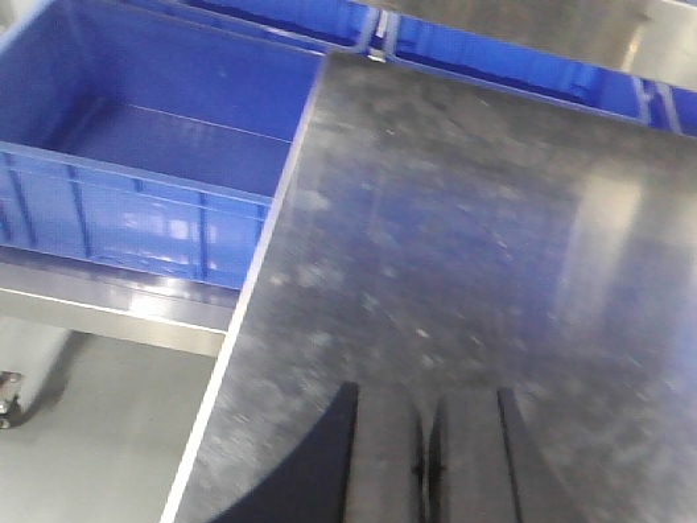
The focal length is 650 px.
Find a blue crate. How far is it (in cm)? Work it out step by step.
Position in the image: (415, 42)
Edges: (386, 35), (644, 100)
Apparent size = √((644 - 386)² + (100 - 35)²) = 266 px
Actual size ≈ 42.2 cm
Distance = focal length × actual size / apparent size = 650 × 42.2 / 266 = 103.1 cm
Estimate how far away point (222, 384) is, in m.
0.303
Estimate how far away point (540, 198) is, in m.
0.440
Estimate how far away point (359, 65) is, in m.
0.495
